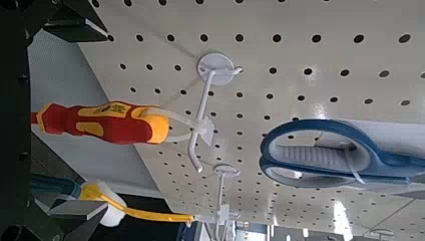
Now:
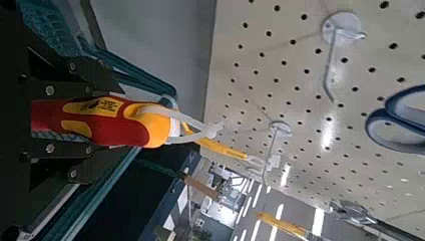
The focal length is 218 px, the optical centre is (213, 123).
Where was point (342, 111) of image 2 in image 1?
hidden
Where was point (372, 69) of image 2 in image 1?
[269, 95]
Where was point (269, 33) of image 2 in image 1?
[157, 90]
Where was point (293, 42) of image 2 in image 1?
[183, 92]
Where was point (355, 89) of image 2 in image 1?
[267, 117]
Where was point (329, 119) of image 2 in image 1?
hidden
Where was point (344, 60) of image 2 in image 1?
[240, 95]
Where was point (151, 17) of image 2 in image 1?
[60, 100]
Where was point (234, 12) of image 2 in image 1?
[115, 81]
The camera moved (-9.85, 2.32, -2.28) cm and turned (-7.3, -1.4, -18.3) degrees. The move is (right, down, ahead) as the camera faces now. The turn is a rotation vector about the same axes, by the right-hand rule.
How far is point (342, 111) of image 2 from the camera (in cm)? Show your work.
Same point in image 1: hidden, so can't triangulate
Depth by eye: about 28.0 cm
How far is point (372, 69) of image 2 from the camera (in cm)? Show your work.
Same point in image 1: (269, 95)
Lens distortion: small
Corrected for the turn = (269, 95) rotated by (7.3, 1.4, 18.3) degrees = (286, 87)
Parallax in x = 286 - 372 = -86 px
Pixels from centre = 286 - 213 = 73 px
Depth = (focal length * move right - pixels from centre * move ahead) / parallax = (218 * (-9.85) - 73 * (-2.28)) / (-86) = (-2147.3 - (-166.44)) / (-86) = -1980.86 / (-86) = 23.0 cm
